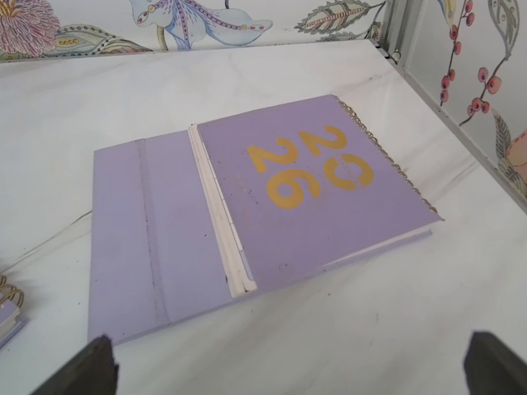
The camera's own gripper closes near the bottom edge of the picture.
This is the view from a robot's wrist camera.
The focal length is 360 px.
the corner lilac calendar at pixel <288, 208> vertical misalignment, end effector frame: down by 0.045 m
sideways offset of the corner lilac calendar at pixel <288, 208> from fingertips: left by 0.002 m
